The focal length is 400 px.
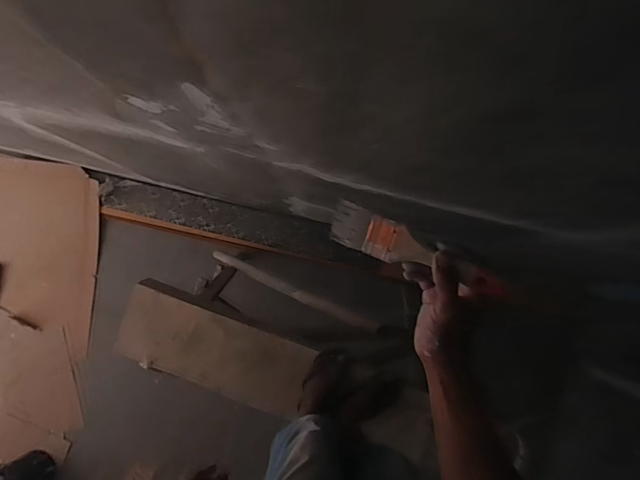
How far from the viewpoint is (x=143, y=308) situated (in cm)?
131.1

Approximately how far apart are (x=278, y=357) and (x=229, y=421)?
1.666 meters

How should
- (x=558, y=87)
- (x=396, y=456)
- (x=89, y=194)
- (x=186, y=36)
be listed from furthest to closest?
1. (x=89, y=194)
2. (x=396, y=456)
3. (x=558, y=87)
4. (x=186, y=36)

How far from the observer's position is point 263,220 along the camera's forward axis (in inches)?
96.49

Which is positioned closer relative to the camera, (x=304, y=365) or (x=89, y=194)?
(x=304, y=365)

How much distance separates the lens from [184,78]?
1.982 ft

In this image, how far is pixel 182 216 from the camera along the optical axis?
8.372 ft

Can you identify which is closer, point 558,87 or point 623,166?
point 623,166

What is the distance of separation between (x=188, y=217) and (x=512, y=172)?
2.137m

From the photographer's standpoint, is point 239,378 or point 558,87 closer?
point 558,87

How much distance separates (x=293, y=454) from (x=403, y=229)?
60.1cm

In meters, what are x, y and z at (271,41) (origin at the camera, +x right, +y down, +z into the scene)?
(-0.055, -0.224, 0.458)

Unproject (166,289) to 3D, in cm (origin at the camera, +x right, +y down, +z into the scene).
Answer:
(-50.4, 16.4, 131.7)

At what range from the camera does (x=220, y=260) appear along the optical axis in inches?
87.75

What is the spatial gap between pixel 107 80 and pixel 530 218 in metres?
0.892

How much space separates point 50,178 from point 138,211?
539mm

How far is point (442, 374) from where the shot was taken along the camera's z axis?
1.367ft

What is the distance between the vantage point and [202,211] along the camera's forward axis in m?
2.518

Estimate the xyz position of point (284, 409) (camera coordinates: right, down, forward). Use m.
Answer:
(-0.114, 0.536, 1.268)

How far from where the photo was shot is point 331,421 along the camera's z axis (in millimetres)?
1232

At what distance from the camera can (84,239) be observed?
2532mm

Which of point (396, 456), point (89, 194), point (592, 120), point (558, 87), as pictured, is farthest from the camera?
point (89, 194)

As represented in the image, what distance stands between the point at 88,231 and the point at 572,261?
8.518 feet
